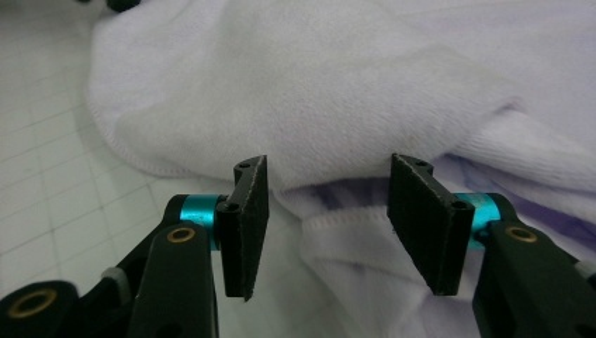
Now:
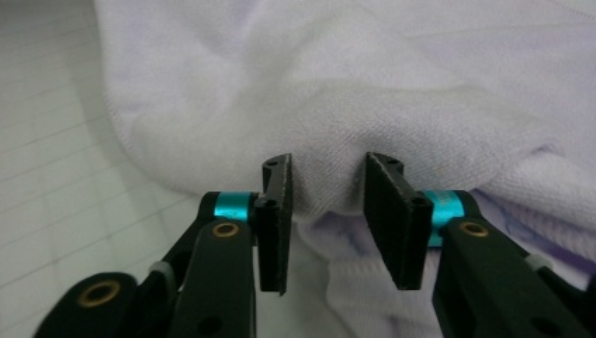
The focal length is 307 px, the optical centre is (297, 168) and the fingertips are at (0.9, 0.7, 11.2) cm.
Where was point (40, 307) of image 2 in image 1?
[36, 271]
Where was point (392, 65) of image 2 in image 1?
[363, 27]
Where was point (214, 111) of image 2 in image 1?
[191, 103]
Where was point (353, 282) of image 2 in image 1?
[321, 234]
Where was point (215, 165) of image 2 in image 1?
[194, 147]
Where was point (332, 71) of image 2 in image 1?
[306, 46]
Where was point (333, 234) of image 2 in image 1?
[307, 195]
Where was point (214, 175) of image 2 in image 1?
[194, 156]
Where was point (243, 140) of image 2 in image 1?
[218, 124]
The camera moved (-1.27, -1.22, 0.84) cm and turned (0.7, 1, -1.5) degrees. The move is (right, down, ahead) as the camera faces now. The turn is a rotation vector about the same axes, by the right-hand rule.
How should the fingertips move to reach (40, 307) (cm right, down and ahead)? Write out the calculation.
Same point in image 1: (36, 271)
Lens distortion: small
With the camera's turn undone = (36, 271) rotated by (-0.7, -1, 1.5) degrees = (23, 270)
Disparity in y = 270 - 307 = -37 px
Pixels from centre = 270 - 168 = 102 px
Depth = (focal length · move down - pixels from centre · move ahead) / disparity = (307 · (-1.22) - 102 · 0.84) / (-37) = (-374.54 - 85.68) / (-37) = -460.22 / (-37) = 12.4 cm
Right of the camera = (x - centre x) · depth / focal length = (40 - 297) · 12.4 / 307 = -10.4 cm
Down from the camera = (y - centre y) · depth / focal length = (307 - 168) · 12.4 / 307 = 5.6 cm
Offset = (right, down, depth) - fingertips = (-10.4, 5.6, 12.4) - (0.9, 0.7, 11.2) = (-11.3, 4.9, 1.2) cm
Between the fingers? no
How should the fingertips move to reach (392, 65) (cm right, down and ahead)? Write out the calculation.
Same point in image 1: (363, 27)
Lens distortion: small
With the camera's turn undone = (363, 27) rotated by (-0.7, -1, 1.5) degrees = (361, 34)
Disparity in x = 361 - 392 = -31 px
Pixels from centre = 361 - 297 = 64 px
Depth = (focal length · move right - pixels from centre · move ahead) / disparity = (307 · (-1.27) - 64 · 0.84) / (-31) = (-389.89 - 53.76) / (-31) = -443.65 / (-31) = 14.3 cm
Right of the camera = (x - centre x) · depth / focal length = (392 - 297) · 14.3 / 307 = 4.4 cm
Down from the camera = (y - centre y) · depth / focal length = (65 - 168) · 14.3 / 307 = -4.8 cm
Offset = (right, down, depth) - fingertips = (4.4, -4.8, 14.3) - (0.9, 0.7, 11.2) = (3.5, -5.5, 3.1) cm
Between the fingers? no
